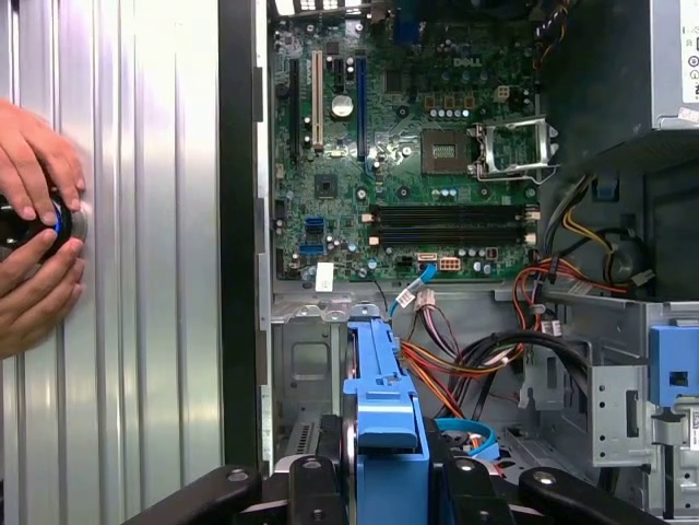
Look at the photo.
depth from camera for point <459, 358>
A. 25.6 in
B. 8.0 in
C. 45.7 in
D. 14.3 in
D
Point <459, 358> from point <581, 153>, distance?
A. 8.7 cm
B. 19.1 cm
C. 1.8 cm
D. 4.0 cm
B
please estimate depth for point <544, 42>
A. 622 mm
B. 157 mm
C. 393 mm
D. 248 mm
C
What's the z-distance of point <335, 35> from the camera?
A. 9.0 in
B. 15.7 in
B
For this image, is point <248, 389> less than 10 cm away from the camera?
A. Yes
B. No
B
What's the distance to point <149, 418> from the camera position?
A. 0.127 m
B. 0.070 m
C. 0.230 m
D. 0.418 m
D
